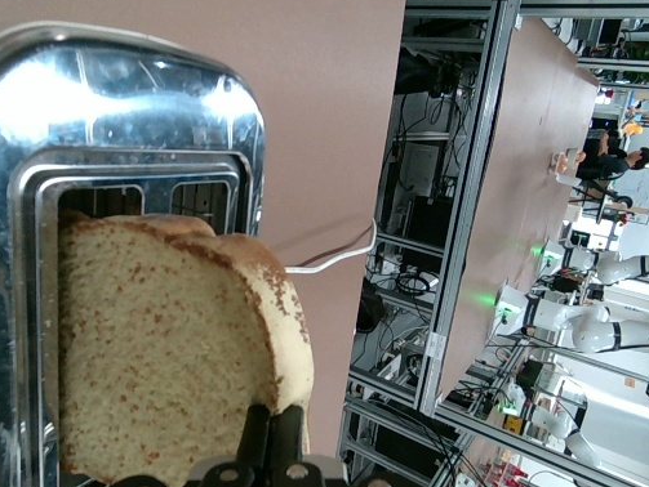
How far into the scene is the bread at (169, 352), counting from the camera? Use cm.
Maybe 16.6 cm.
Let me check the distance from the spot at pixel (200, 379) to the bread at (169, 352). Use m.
Close to 0.015 m.
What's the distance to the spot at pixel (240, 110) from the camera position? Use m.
The spot at pixel (240, 110) sits about 0.237 m away.
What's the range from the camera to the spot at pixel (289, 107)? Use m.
I'd estimate 0.567 m.
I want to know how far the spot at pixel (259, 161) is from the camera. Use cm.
Its depth is about 25.9 cm.
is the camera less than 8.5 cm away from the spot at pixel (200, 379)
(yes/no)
No.
